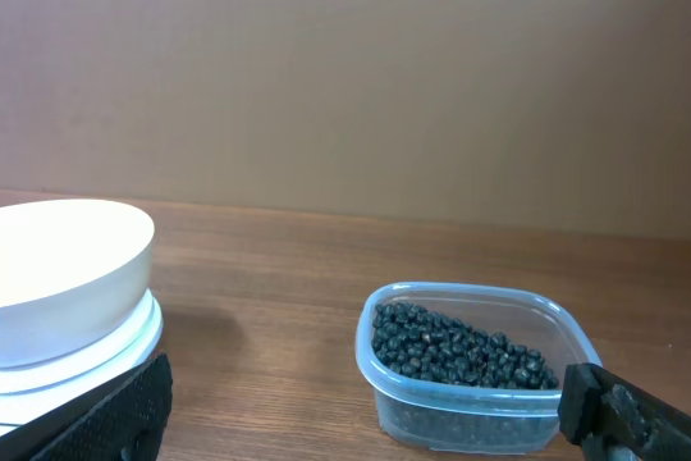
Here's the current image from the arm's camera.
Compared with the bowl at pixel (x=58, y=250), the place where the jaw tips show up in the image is lower.
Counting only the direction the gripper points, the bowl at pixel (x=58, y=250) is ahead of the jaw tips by 10.0 inches.
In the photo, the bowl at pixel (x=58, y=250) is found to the left of the gripper.
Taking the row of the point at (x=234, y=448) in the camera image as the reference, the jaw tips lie above it.
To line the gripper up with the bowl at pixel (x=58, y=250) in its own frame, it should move 11.2 inches left and 3.9 inches down.
